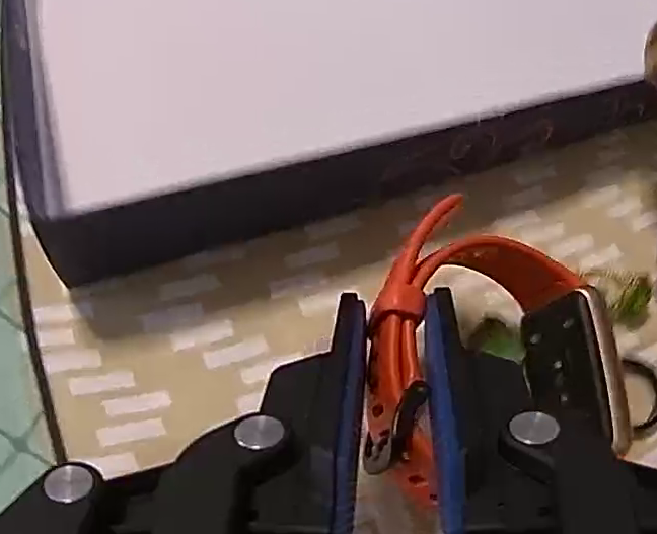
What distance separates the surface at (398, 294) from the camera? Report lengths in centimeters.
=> around 12.1 cm
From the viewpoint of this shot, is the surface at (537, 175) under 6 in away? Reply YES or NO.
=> NO
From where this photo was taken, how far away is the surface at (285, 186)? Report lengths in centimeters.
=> around 15.3 cm
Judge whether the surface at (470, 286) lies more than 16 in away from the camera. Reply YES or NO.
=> NO
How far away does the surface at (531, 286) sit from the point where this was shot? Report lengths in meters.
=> around 0.148 m
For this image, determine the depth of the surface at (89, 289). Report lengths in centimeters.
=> around 15.7 cm
